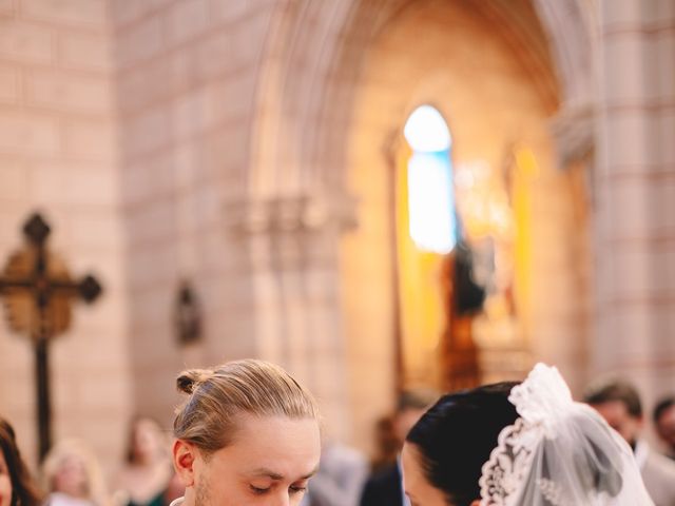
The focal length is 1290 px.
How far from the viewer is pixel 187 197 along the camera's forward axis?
11445 millimetres

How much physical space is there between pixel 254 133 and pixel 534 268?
470 cm

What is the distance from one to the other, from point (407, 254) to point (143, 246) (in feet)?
9.24

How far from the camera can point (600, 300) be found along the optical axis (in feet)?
25.2

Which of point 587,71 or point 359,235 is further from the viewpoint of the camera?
point 359,235

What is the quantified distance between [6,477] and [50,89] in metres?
8.50

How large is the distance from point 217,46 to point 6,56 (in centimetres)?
192

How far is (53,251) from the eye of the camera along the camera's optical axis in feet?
38.2

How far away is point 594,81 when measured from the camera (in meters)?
8.02

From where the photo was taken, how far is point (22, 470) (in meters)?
3.74

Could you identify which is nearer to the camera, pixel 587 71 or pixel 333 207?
pixel 587 71

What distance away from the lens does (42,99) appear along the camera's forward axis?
38.3 feet

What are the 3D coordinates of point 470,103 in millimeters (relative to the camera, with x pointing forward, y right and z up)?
(13977, 1448, 1620)

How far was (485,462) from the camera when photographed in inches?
111

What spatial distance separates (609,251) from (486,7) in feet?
23.2

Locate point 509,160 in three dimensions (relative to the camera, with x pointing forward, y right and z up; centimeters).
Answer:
(1420, 190, 102)

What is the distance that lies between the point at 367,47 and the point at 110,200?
9.65 feet

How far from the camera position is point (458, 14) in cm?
1398

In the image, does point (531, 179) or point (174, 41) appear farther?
point (531, 179)

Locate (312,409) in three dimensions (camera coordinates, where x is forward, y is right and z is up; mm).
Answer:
(2562, -49, -312)

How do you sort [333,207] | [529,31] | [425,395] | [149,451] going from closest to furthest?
[425,395], [149,451], [333,207], [529,31]

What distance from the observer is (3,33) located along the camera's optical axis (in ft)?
37.7

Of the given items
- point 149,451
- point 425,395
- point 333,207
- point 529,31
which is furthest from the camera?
point 529,31
